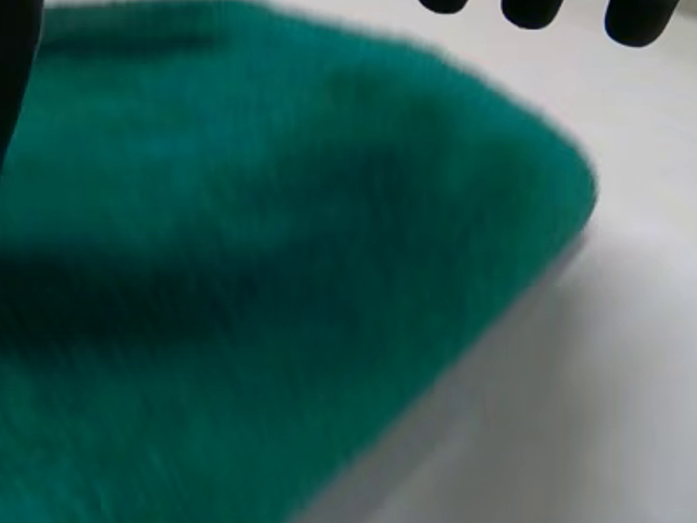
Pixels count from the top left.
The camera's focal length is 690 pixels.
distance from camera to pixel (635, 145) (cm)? Somewhere near 32.4 centimetres.
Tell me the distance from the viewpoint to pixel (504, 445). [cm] It's roughly 16.3 centimetres from the lens.
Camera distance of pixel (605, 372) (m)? Pixel (605, 372) sits about 0.188 metres away.
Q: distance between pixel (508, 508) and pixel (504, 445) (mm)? About 17 millimetres.
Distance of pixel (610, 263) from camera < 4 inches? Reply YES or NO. NO
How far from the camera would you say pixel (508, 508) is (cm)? Estimated at 14.9 centimetres.
